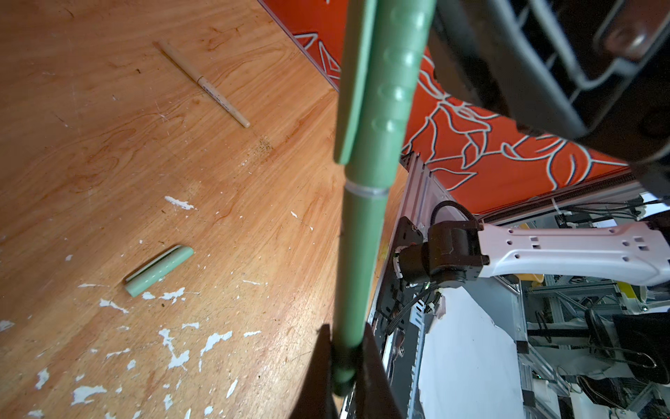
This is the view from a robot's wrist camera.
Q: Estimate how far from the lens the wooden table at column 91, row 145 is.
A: 0.232m
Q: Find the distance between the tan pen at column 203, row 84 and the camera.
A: 0.318m
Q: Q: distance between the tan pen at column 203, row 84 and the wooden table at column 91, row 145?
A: 0.142m
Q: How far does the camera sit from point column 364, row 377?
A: 0.068m
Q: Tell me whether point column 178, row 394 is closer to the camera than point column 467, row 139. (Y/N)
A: Y
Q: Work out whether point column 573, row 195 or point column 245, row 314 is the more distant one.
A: point column 573, row 195
